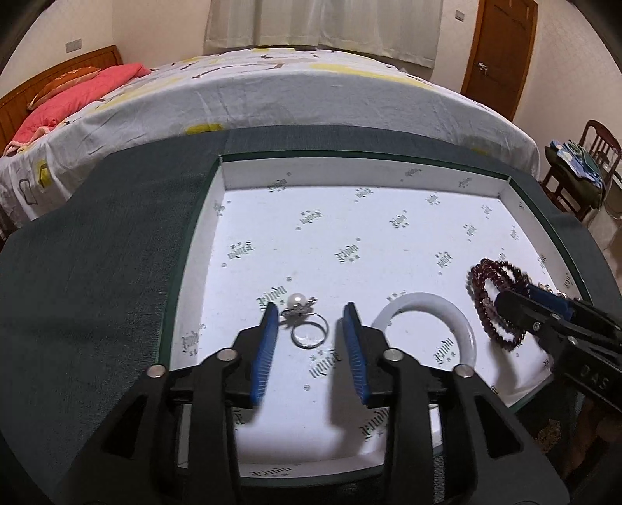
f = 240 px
How far back from the lens is the white printed tray at [350, 175]?
Answer: 202 mm.
Pick the farther one: the point at [173, 120] or the point at [383, 267].
Answer: The point at [173, 120].
Determine the distance from the white printed tray at [350, 175] to the point at [462, 270].
Answer: 124 mm.
Check: the point at [413, 80] nearer than 200 mm to camera? (Y/N)
Answer: N.
What's the straight distance from the point at [477, 298] over to the point at [383, 267]?
Answer: 77 mm.
Distance from the point at [255, 453] to the point at [173, 120]?
Answer: 475 mm.
Is the point at [221, 367] at less than 30 mm from the camera? (Y/N)
Answer: N.
